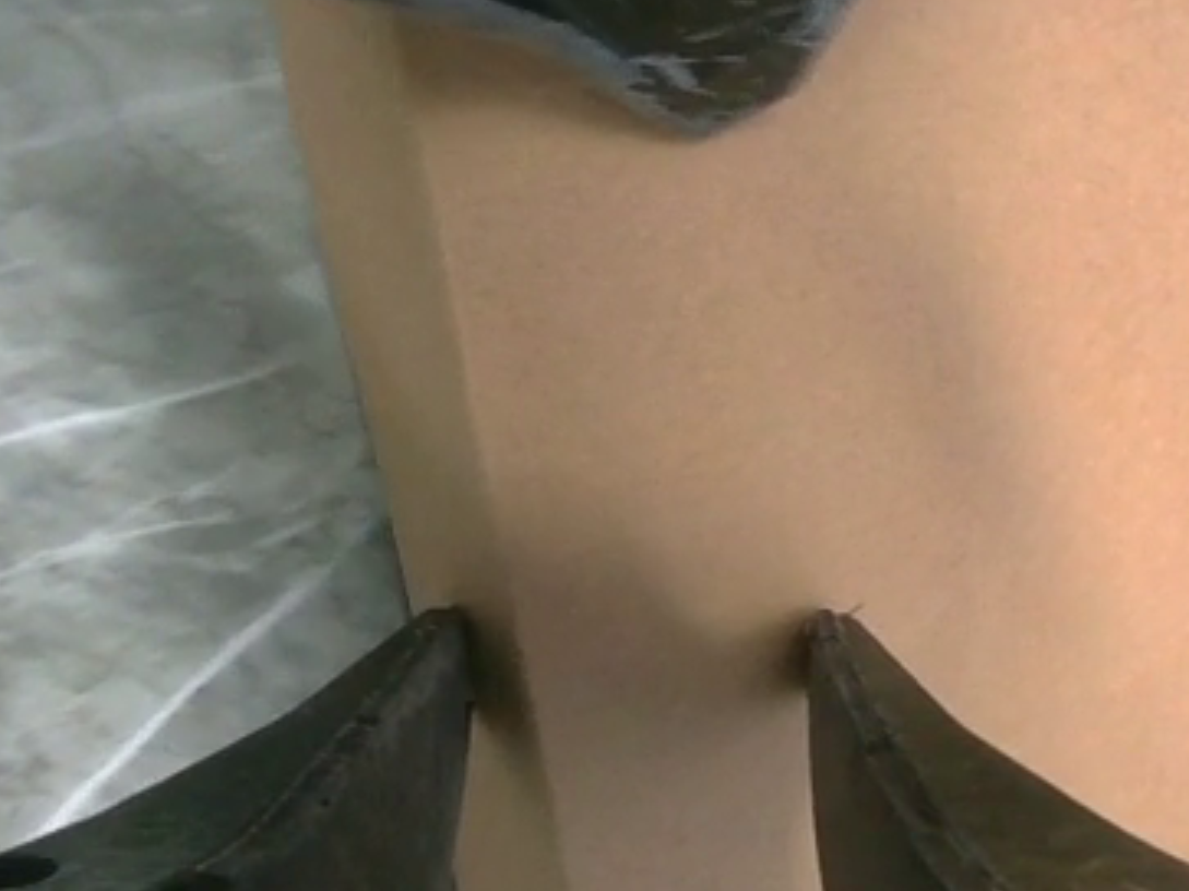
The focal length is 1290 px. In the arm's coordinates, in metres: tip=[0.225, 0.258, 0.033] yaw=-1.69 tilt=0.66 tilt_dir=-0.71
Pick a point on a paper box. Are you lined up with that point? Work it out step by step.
Paper box: at (1000, 352)
Going straight down, the gripper lands at: (633, 644)
Error right in the picture ≈ 0.041 m
Error up in the picture ≈ 0.033 m
Picture right, in the arm's axes = (cos(yaw), sin(yaw)) = (cos(-1.69), sin(-1.69)) = (-0.119, -0.993)
Picture up, in the arm's axes = (-sin(yaw), cos(yaw)) = (0.993, -0.119)
Move = error right × picture right + error up × picture up = 0.041 × (-0.119, -0.993) + 0.033 × (0.993, -0.119) = (0.028, -0.045) m
Target = tip + move = (0.225, 0.258) + (0.028, -0.045) = (0.253, 0.213) m
Length of the move = √(0.028² + (-0.045)²) = 0.053 m
Lined up (within 0.02 m)? 0.053 ≥ 0.02, so no
